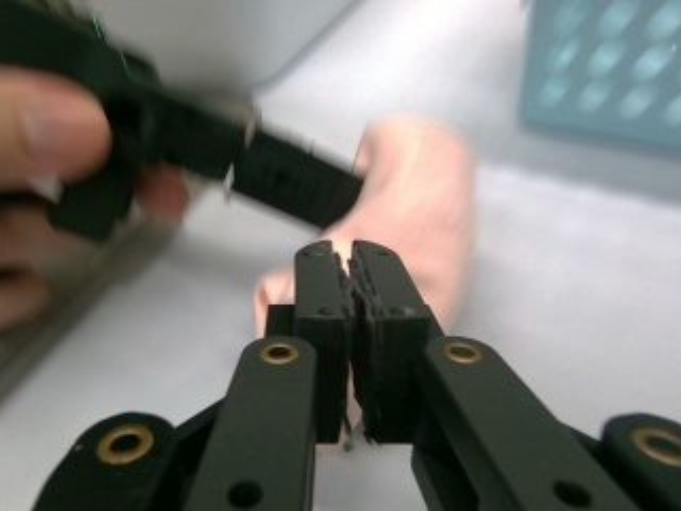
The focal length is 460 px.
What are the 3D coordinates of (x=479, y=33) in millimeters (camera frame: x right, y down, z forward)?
(87, -139, 296)

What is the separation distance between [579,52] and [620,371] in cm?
12.1

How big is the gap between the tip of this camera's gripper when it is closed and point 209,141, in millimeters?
57

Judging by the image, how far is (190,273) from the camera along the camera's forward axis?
18.6 centimetres

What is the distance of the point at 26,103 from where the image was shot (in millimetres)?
97

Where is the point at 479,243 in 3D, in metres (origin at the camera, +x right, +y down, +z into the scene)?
(0.052, -0.004, 0.178)

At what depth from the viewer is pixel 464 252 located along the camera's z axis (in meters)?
0.126

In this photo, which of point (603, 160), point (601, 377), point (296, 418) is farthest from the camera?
point (603, 160)

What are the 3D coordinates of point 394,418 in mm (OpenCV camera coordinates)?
(9, 27, 76)

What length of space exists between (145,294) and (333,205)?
89 mm

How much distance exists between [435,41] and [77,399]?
0.277 m

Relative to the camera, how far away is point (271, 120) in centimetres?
25.8

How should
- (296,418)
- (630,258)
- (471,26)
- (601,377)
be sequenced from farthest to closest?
(471,26) > (630,258) > (601,377) > (296,418)

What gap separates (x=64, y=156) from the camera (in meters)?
0.105

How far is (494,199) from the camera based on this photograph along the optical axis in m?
0.193

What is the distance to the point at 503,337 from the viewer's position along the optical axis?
0.495ft

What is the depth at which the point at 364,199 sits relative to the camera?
137 millimetres

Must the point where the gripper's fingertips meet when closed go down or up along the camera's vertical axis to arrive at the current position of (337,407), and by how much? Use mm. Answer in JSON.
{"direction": "down", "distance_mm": 18}

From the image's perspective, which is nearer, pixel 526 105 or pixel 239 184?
pixel 239 184

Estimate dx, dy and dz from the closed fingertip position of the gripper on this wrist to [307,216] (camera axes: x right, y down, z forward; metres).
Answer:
(-0.011, -0.019, 0.035)

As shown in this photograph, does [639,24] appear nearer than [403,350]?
No

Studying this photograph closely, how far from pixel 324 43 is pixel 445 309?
0.844 feet

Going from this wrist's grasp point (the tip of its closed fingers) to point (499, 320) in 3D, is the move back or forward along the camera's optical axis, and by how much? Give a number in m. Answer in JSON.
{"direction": "forward", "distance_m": 0.042}

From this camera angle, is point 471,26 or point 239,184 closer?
point 239,184

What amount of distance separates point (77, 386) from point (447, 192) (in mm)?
140

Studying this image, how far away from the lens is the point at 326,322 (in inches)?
2.89

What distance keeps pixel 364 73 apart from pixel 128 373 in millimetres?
214
